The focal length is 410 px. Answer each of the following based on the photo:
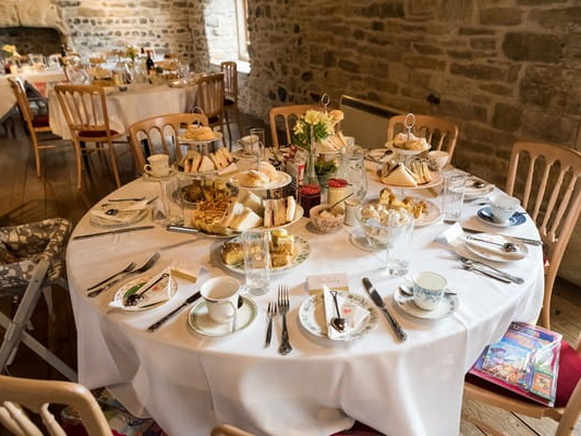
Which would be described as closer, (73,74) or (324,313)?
(324,313)

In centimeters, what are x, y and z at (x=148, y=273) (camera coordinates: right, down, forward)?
(-41, 16, 118)

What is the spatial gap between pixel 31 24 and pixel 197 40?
266 centimetres

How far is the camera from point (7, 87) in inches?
175

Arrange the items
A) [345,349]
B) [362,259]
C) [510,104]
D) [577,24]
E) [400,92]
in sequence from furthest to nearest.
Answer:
1. [400,92]
2. [510,104]
3. [577,24]
4. [362,259]
5. [345,349]

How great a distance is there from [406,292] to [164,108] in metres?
3.31

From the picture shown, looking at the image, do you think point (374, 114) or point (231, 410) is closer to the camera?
point (231, 410)

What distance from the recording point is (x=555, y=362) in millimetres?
1220

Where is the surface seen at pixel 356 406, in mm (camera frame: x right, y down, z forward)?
(155, 438, 948)

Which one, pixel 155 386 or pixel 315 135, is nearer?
pixel 155 386

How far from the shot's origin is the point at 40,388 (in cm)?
63

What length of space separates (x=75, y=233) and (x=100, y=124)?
8.25 ft

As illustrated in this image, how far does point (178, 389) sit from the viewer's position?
97 centimetres

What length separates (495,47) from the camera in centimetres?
244

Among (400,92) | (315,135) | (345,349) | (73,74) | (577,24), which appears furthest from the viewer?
(73,74)

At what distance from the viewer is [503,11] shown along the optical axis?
2.36m

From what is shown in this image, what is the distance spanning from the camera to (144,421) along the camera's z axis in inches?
44.5

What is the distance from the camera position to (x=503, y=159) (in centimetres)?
255

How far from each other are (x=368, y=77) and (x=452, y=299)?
2.98m

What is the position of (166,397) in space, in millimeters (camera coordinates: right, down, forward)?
(-295, 427, 974)

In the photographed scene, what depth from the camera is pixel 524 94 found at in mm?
2322

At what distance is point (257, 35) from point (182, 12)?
2.73 m

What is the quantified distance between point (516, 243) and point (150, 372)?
1121mm
